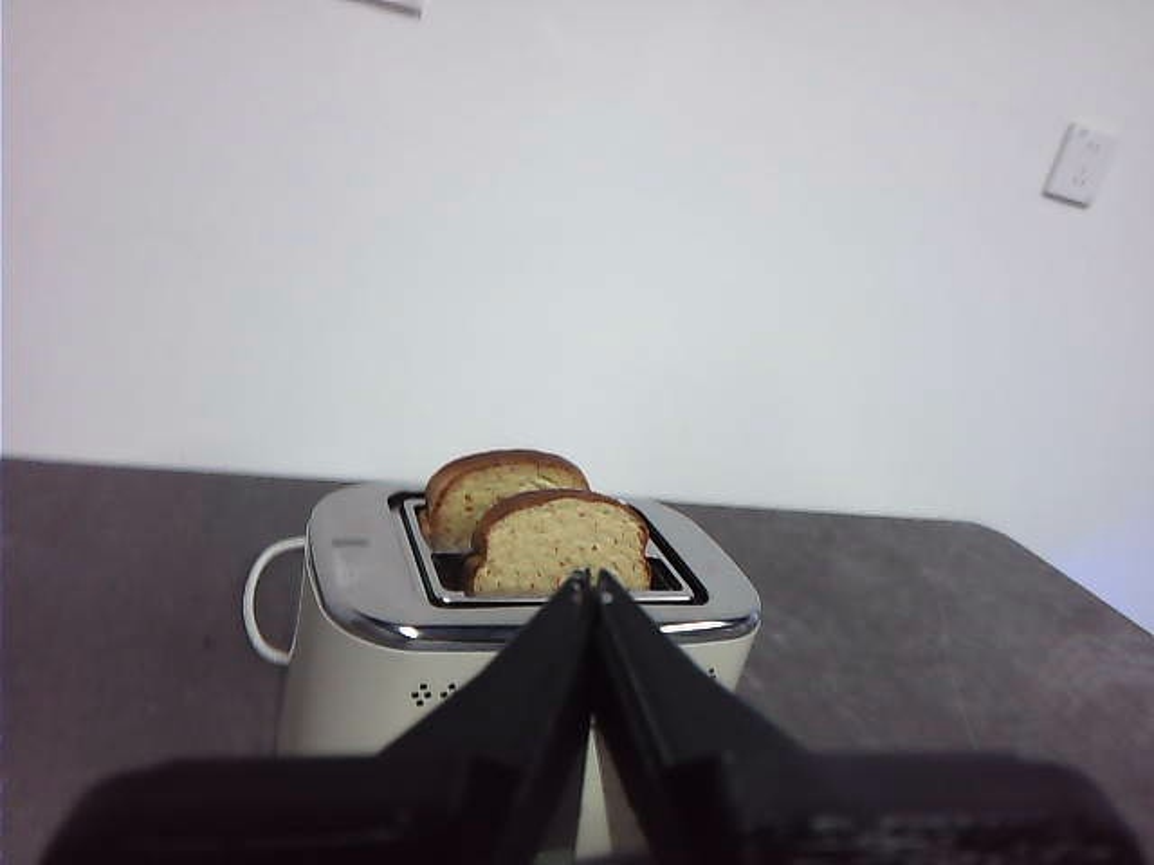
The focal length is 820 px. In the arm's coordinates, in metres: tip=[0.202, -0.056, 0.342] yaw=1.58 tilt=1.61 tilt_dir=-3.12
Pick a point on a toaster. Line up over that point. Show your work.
Toaster: pixel (390, 635)
Where the gripper would land: below the picture
Error right in the picture ≈ -0.056 m
Error up in the picture ≈ 0.209 m
Picture right, in the arm's axes = (cos(yaw), sin(yaw)) = (cos(1.58), sin(1.58)) = (-0.009, 1.000)
Picture up, in the arm's axes = (-sin(yaw), cos(yaw)) = (-1.000, -0.009)
Move = error right * picture right + error up * picture up = -0.056 * (-0.009, 1.000) + 0.209 * (-1.000, -0.009) = (-0.208, -0.058) m
Goal = tip + move = (0.202, -0.056) + (-0.208, -0.058) = (-0.006, -0.114) m
Length of the move = sqrt((-0.208)^2 + (-0.058)^2) = 0.216 m
Lined up already (within 0.02 m)? 0.216 >= 0.02, so no
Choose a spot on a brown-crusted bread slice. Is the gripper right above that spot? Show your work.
Brown-crusted bread slice: pixel (543, 536)
Where the gripper would land: below the picture
Error right in the picture ≈ 0.005 m
Error up in the picture ≈ 0.275 m
Picture right, in the arm's axes = (cos(yaw), sin(yaw)) = (cos(1.58), sin(1.58)) = (-0.009, 1.000)
Picture up, in the arm's axes = (-sin(yaw), cos(yaw)) = (-1.000, -0.009)
Move = error right * picture right + error up * picture up = 0.005 * (-0.009, 1.000) + 0.275 * (-1.000, -0.009) = (-0.275, 0.003) m
Goal = tip + move = (0.202, -0.056) + (-0.275, 0.003) = (-0.073, -0.053) m
Length of the move = sqrt((-0.275)^2 + 0.003^2) = 0.275 m
Lined up (within 0.02 m)? 0.275 >= 0.02, so no
